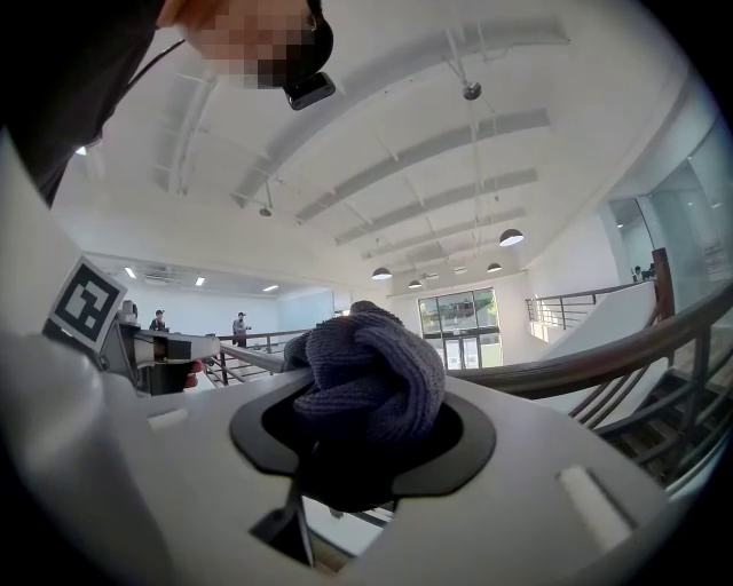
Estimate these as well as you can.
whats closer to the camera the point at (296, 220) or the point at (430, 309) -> The point at (296, 220), I think.
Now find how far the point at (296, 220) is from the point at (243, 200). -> Straight line: 1.35 metres.
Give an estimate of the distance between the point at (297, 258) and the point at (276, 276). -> Estimated: 0.72 metres.
